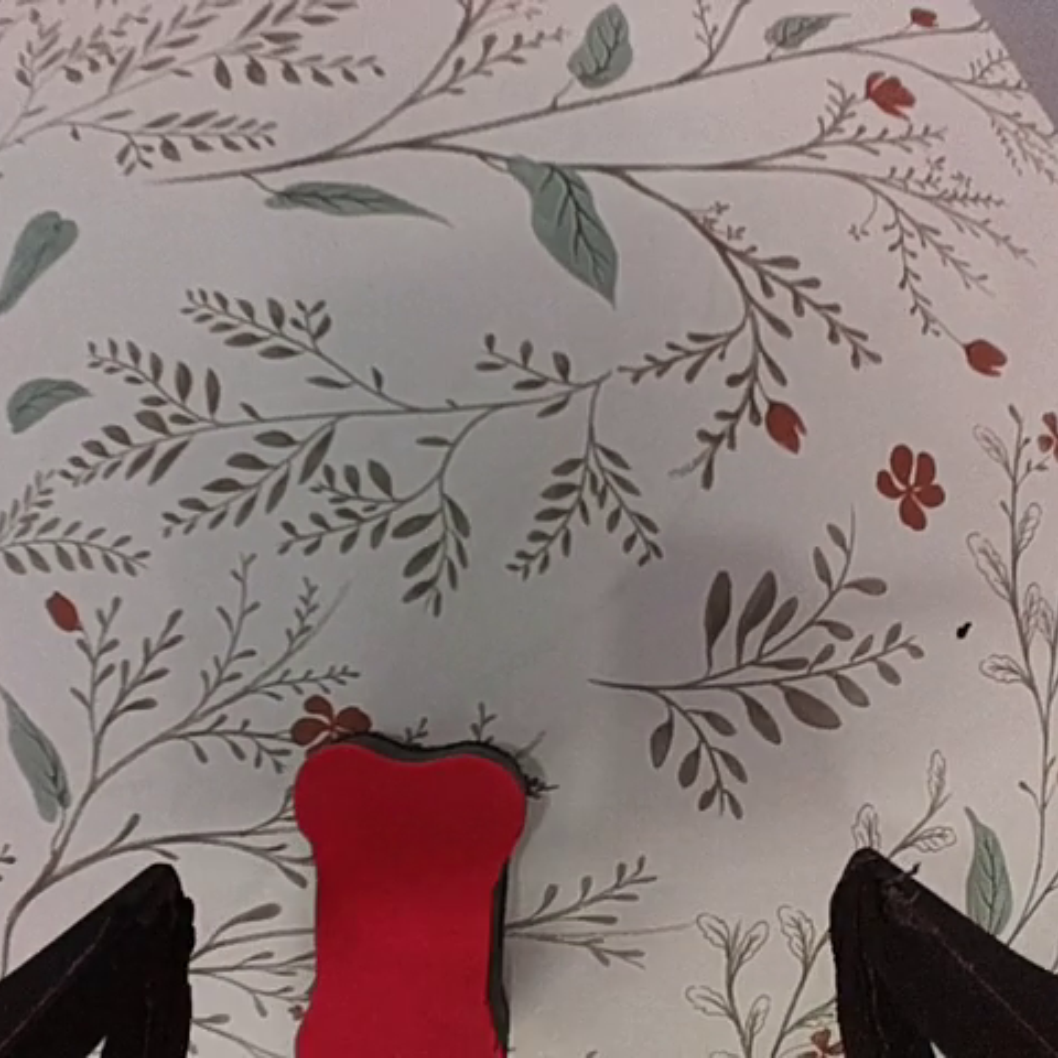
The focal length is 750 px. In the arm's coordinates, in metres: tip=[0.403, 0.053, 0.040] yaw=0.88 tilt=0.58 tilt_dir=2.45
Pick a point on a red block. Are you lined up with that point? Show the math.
Red block: at (404, 904)
Where the gripper would land: (510, 863)
Gap right in the picture ≈ -0.018 m
Gap up in the picture ≈ -0.007 m
Picture right, in the arm's axes = (cos(yaw), sin(yaw)) = (cos(0.88), sin(0.88)) = (0.637, 0.771)
Picture up, in the arm's axes = (-sin(yaw), cos(yaw)) = (-0.771, 0.637)
Move = gap right × picture right + gap up × picture up = -0.018 × (0.637, 0.771) + (-0.007) × (-0.771, 0.637) = (-0.006, -0.018) m
New position = tip + move = (0.403, 0.053) + (-0.006, -0.018) = (0.397, 0.035) m
Distance to move = √((-0.006)² + (-0.018)²) = 0.019 m
Lined up (within 0.02 m)? 0.019 < 0.02, so yes
